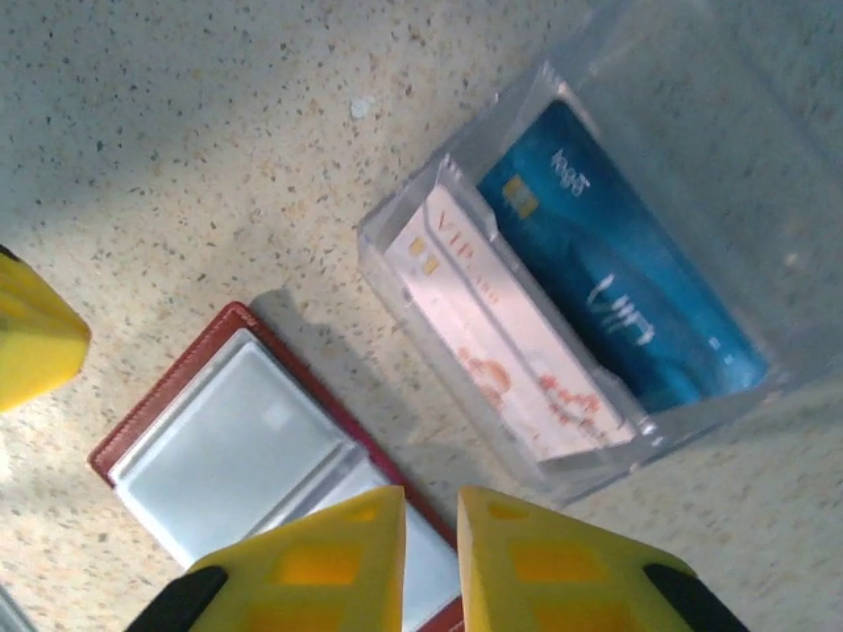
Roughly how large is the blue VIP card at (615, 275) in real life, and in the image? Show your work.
Actual size ~ 8.5 cm
Endpoints: (514, 144), (710, 397)
Size in the image = sqrt((710 - 514)**2 + (397 - 144)**2) = 320 px
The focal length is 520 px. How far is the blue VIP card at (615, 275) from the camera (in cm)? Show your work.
Distance = focal length * actual size / size in the image = 520 * 8.5 / 320 = 13.8 cm
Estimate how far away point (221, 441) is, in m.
0.21
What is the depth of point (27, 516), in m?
0.24
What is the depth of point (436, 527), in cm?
19.9
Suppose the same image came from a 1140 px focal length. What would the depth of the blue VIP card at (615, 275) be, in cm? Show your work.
Distance = focal length * actual size / size in the image = 1140 * 8.5 / 320 = 30.3 cm
